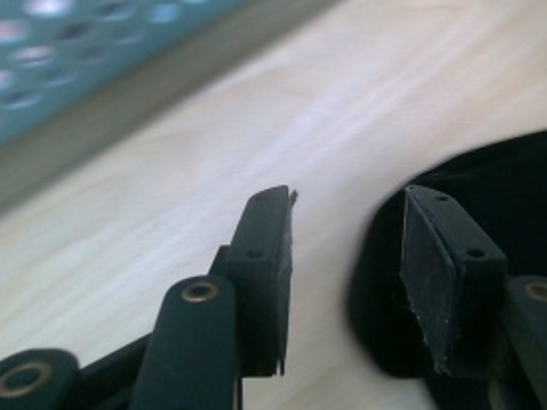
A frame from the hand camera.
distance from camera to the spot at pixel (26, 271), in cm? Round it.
17
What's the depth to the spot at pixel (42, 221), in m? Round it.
0.17
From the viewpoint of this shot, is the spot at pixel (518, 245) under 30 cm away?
yes
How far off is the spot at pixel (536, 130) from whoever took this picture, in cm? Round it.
18
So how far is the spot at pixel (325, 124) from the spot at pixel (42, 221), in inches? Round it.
5
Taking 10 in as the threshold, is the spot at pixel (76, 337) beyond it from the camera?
no
